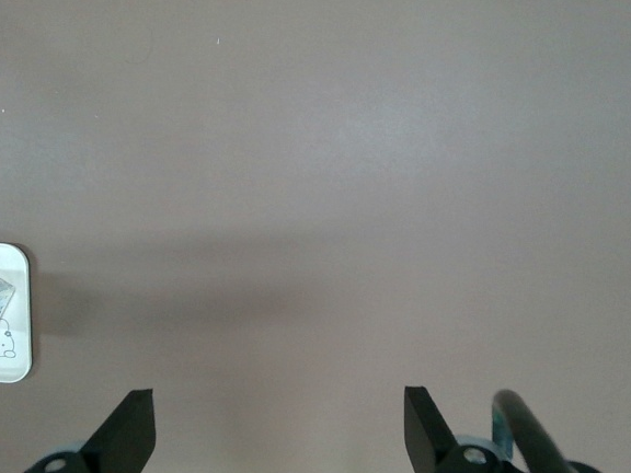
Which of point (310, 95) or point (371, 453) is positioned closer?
point (310, 95)

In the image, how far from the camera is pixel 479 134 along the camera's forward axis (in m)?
0.590

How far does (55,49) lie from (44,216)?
0.236 metres

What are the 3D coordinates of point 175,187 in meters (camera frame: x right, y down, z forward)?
(-0.200, -0.070, 0.604)

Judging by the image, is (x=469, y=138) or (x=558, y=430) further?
(x=558, y=430)

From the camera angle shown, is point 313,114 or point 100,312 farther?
point 100,312

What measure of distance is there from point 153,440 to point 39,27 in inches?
25.54

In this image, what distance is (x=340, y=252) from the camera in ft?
2.014

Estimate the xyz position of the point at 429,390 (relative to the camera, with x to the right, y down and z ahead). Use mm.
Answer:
(173, 233, 641)

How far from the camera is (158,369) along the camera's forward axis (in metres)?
0.641

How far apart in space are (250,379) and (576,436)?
1.664 feet

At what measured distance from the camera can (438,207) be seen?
60.4cm

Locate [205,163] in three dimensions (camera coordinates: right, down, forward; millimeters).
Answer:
(-156, -103, 599)

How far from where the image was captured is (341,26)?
57.3 centimetres

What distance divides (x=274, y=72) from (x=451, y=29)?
24.6 centimetres

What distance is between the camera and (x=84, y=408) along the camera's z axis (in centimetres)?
65.1

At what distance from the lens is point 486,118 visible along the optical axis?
1.926 feet

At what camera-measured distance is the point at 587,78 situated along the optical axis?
57.9cm

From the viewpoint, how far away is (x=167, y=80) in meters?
0.584

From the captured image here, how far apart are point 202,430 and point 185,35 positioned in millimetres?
585

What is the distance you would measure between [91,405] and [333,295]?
0.419 metres
